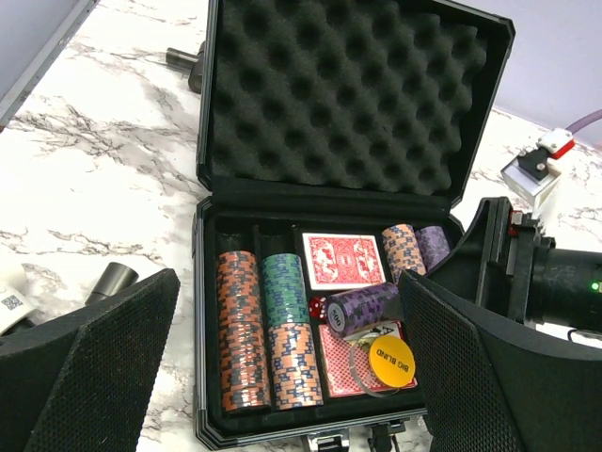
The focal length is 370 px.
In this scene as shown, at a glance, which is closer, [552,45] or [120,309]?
[120,309]

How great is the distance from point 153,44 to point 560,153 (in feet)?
1.648

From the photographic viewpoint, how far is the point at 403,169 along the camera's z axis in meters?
0.440

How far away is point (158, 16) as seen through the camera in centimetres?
53.6

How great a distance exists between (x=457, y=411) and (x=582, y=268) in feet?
0.718

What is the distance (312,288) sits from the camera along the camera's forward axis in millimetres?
372

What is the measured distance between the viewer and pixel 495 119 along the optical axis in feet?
2.399

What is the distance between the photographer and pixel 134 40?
49.6 centimetres

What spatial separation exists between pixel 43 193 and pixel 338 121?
0.302 meters

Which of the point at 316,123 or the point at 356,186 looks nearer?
the point at 316,123

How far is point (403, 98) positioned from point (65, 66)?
40.0 centimetres

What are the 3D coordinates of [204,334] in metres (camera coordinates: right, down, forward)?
(-0.079, 0.083, 0.292)

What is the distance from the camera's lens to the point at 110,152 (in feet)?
1.310

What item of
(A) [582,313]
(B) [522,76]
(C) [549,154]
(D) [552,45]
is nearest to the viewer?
(A) [582,313]

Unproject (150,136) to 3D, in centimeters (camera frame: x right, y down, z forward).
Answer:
(-17.9, -11.0, 42.7)

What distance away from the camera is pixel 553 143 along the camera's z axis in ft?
0.929

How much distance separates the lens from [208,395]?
0.903 feet
